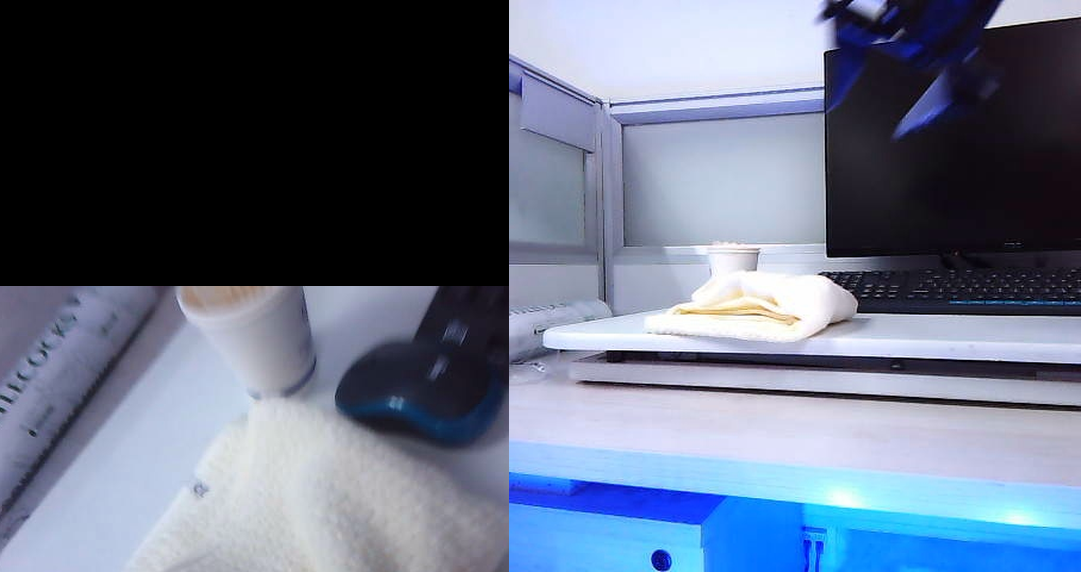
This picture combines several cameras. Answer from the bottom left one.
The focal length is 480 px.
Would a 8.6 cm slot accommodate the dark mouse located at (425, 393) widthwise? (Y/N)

Y

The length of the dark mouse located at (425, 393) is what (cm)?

9.0 cm

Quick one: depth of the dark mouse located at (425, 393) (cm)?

26.7 cm

